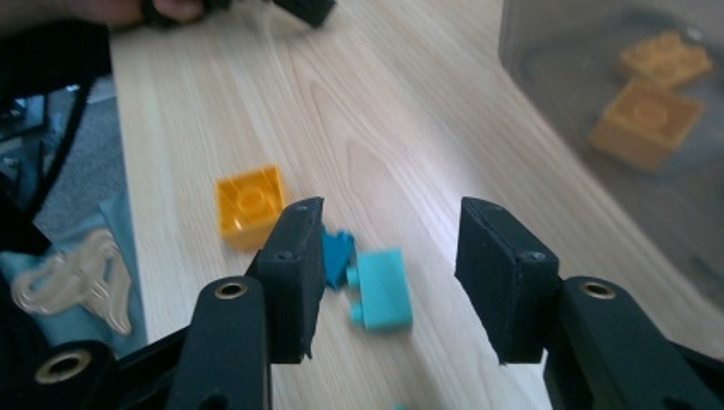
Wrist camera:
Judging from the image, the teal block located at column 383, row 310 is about 3.0 centimetres long.
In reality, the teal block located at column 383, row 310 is 1.9 centimetres wide.
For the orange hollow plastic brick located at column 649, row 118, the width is 3.1 centimetres.
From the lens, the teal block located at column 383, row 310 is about 14.7 centimetres away.
